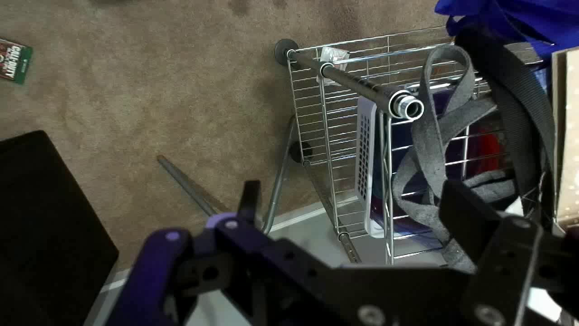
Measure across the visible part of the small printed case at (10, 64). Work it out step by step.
Real size ≈ 13.1 cm
Endpoints: (6, 79), (17, 43)
Size in the image = √((17 − 6)² + (79 − 43)²) = 38 px
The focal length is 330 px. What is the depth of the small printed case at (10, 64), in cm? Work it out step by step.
Distance = focal length × real size ÷ size in the image = 330 × 13.1 ÷ 38 = 113.8 cm
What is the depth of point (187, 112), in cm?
128.0
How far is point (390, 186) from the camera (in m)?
0.377
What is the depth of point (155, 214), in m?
1.416
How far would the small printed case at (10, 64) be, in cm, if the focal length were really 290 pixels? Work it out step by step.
Distance = focal length × real size ÷ size in the image = 290 × 13.1 ÷ 38 = 100.0 cm
